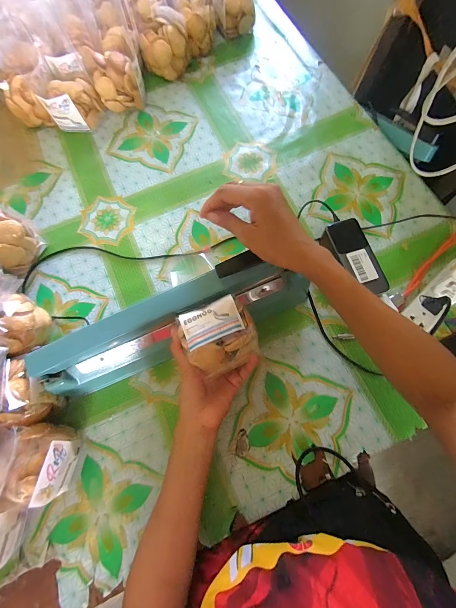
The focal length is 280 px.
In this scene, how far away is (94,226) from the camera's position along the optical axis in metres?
0.518

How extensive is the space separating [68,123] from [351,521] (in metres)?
0.764

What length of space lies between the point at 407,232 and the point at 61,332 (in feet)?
1.985

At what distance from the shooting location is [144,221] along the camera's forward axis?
520 mm

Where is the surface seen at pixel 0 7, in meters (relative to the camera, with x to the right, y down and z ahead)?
(-0.423, -0.551, 0.529)

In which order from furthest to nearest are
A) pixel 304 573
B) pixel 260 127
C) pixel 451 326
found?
pixel 260 127 > pixel 451 326 > pixel 304 573

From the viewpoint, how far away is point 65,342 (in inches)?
14.41

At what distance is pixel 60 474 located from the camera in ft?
1.163

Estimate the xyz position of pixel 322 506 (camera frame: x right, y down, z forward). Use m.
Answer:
(0.111, 0.240, 0.337)

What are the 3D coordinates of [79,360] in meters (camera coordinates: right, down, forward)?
(-0.200, 0.076, 0.384)

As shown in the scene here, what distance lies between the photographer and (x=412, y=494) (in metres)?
0.846

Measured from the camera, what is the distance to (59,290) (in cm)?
48.9

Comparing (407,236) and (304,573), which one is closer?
(304,573)

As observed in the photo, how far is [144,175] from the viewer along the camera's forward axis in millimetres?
546

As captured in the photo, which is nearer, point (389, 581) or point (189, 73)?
point (389, 581)

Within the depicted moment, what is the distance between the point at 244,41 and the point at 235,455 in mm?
830

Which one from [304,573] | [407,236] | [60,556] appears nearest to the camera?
[304,573]

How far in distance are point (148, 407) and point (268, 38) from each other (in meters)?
0.797

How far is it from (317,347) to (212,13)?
26.64 inches

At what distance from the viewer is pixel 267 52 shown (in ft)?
2.045

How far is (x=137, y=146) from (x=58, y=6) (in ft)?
0.986

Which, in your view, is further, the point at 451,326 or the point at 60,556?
the point at 451,326

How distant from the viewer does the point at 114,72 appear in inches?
20.59
